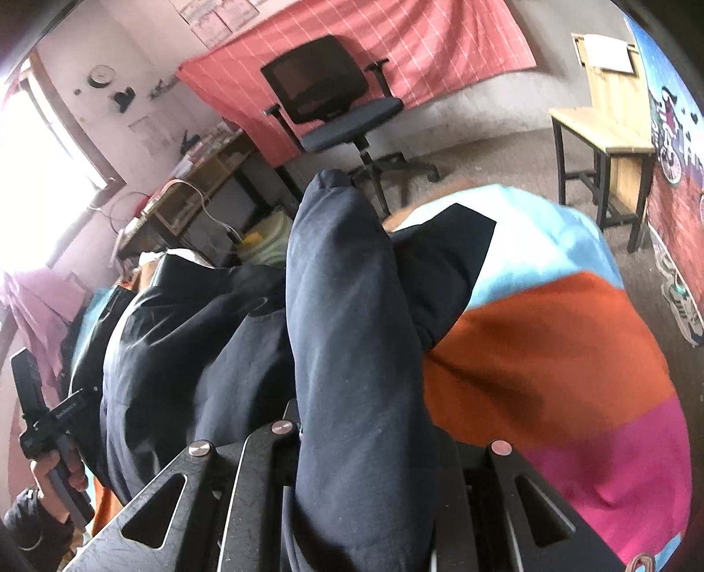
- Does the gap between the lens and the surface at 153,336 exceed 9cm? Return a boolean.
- True
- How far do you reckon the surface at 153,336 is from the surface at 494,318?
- Roughly 31.2cm in a straight line.
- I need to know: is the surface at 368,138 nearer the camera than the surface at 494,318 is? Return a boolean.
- False
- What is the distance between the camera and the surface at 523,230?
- Somewhere near 26.9cm.
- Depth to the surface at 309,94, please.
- It's 107.9cm away.
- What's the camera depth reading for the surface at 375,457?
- About 5.6cm.
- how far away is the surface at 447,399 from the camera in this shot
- That's 21.0cm.
